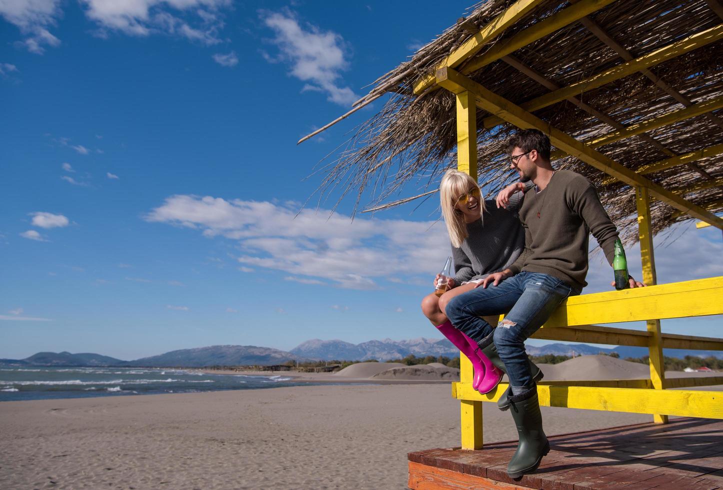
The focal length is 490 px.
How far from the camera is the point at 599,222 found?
2.40 meters

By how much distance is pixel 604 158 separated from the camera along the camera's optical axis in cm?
463

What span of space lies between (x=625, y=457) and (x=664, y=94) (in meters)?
2.87

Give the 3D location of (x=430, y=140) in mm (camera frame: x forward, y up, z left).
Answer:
(4113, 883, -584)

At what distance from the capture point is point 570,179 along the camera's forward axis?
2.55 meters

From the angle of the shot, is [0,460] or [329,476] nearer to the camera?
[329,476]

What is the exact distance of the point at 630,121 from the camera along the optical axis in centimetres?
435

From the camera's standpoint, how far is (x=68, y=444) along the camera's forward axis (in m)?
7.74

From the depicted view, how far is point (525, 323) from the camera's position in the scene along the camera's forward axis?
233cm

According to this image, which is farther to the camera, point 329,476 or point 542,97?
point 329,476

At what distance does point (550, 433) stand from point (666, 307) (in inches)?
256

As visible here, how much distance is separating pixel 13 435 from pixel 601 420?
11.0m

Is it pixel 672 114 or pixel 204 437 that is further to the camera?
pixel 204 437

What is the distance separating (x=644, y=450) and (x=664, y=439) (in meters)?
0.85

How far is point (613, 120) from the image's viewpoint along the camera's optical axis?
4305mm

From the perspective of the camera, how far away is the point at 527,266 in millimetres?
2641

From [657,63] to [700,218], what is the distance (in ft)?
12.7

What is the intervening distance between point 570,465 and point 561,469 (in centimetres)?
13

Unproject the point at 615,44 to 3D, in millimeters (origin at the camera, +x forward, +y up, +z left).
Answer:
(3316, 1364, -1728)

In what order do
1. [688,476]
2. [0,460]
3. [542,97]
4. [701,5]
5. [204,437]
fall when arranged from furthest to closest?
[204,437], [0,460], [542,97], [701,5], [688,476]

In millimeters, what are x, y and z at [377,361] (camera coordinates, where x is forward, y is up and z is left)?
(39750, -9509, -1283)

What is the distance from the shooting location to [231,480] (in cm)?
541

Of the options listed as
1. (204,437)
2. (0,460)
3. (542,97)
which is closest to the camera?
(542,97)
